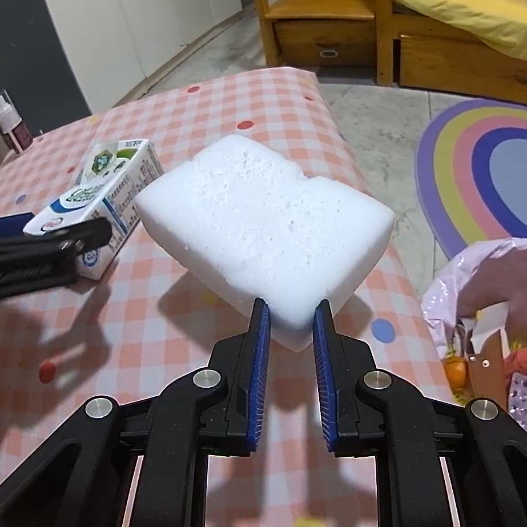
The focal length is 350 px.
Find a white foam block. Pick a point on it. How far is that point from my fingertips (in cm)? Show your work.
Where the fingertips would meet: at (293, 322), depth ≈ 12.9 cm
White foam block: at (240, 214), depth ≈ 14.1 cm
Forward = object depth - fingertip depth = 14.1 - 12.9 = 1.2 cm
Right of the fingertips ≈ -2.1 cm
Down from the fingertips ≈ -4.1 cm
Distance = √(forward² + right² + down²) = √(1.2² + (-2.1)² + (-4.1)²) = 4.8 cm
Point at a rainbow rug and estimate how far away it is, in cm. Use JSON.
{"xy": [500, 171], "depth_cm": 82.7}
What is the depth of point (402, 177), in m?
0.855
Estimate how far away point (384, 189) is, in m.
0.833
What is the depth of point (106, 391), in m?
0.157
